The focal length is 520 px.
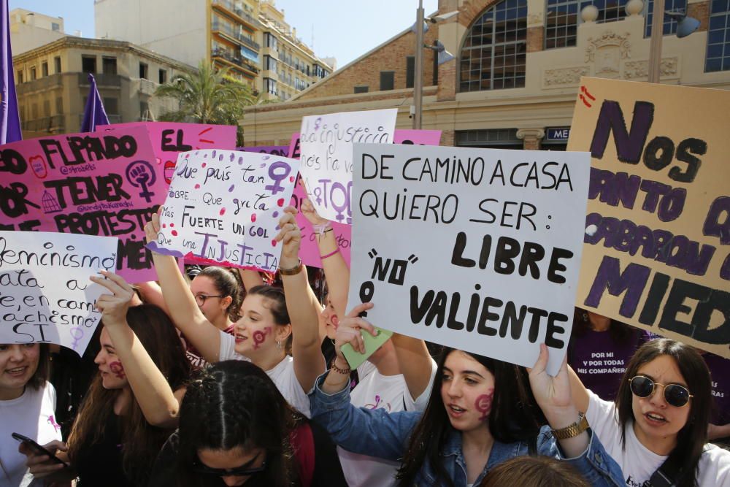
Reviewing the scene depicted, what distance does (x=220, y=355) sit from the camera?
2961 millimetres

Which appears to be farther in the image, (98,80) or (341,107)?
(98,80)

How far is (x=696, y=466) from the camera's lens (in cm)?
198

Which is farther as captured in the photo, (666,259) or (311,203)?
(311,203)

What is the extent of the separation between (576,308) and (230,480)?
2709mm

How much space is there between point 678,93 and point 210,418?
7.29ft

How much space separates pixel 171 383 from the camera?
8.09 feet

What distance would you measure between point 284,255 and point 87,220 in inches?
53.9

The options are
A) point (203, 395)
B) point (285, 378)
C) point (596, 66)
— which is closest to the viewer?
point (203, 395)

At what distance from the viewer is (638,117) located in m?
2.28

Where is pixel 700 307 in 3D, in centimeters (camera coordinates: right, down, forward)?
(136, 26, 211)

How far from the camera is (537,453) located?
178 cm

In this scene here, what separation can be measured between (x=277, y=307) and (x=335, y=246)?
463 mm

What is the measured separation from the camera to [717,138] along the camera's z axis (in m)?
2.11

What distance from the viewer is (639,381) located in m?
2.10

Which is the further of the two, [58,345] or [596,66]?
[596,66]

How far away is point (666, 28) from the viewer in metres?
18.3

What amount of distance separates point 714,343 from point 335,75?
1033 inches

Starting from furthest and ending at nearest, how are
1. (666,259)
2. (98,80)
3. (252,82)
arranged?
(252,82)
(98,80)
(666,259)

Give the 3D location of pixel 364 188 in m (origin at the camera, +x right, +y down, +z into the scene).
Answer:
(0.00, -0.23, 2.18)

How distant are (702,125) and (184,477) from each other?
2.40m

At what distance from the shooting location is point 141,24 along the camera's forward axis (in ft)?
161

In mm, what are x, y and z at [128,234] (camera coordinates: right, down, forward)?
(-1399, -52, 3078)
